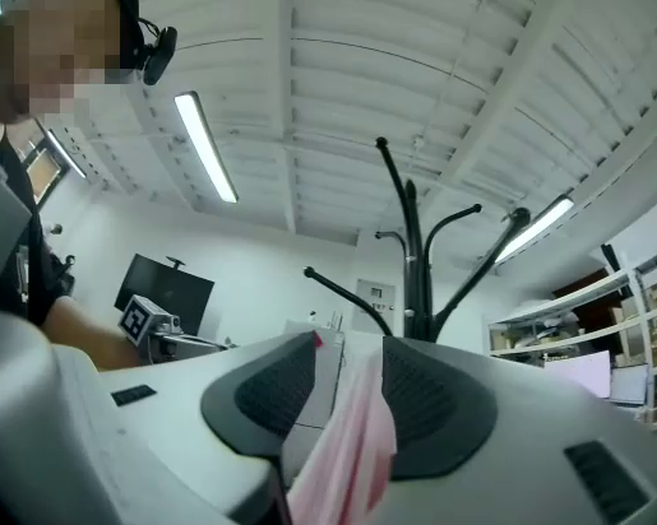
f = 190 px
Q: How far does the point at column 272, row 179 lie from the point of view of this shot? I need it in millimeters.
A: It's roughly 1964 mm from the lens.
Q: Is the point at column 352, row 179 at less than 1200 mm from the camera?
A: nope
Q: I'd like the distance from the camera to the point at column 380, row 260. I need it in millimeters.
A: About 2250 mm.
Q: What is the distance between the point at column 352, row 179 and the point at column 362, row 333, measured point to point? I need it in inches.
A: Around 61.4 in.
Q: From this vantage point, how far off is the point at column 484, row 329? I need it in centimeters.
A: Roughly 207.2 cm.
